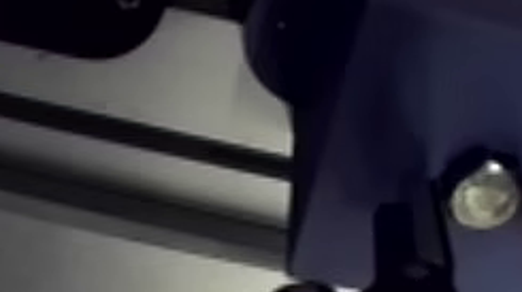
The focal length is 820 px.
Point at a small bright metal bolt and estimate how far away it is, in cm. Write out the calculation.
Pixel: (486, 197)
Opposite edges: (460, 224), (511, 173)
Span in the image = √((511 − 460)² + (224 − 173)²) = 72 px
Physical span ≈ 1.7 cm
Distance from the camera = focal length × physical span ÷ span in the image = 820 × 1.7 ÷ 72 = 19.4 cm
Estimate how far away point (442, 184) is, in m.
0.185
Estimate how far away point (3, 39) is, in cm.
22.2
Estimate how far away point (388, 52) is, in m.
0.172
